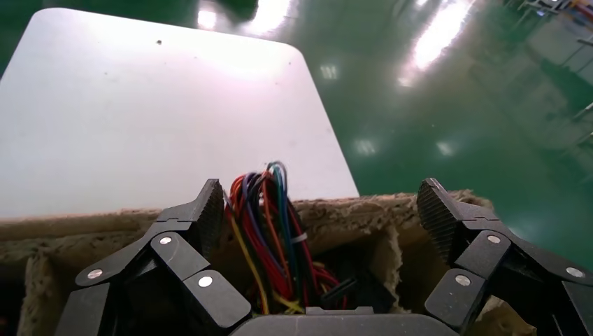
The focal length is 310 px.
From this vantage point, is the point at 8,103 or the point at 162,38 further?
the point at 162,38

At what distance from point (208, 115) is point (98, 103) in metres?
0.183

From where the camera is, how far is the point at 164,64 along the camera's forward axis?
62.7 cm

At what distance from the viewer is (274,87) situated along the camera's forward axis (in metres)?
0.692

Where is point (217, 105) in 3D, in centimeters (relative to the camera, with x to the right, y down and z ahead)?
(-15.9, -13.0, 60.2)

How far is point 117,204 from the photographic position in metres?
0.423

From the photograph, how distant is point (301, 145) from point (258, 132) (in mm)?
87

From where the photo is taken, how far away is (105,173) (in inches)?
17.55

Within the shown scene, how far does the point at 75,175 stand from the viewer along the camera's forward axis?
431 millimetres

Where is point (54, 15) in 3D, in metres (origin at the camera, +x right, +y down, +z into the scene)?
(-0.499, -0.318, 0.618)

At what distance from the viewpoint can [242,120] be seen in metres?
0.597

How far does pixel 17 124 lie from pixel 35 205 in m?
0.152

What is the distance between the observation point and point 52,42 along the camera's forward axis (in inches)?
22.56

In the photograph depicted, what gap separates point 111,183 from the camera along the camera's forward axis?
43.9 cm

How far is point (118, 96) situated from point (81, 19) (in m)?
0.252

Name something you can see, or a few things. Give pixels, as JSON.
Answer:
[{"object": "power supply", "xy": [336, 290]}]

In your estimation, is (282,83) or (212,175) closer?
(212,175)
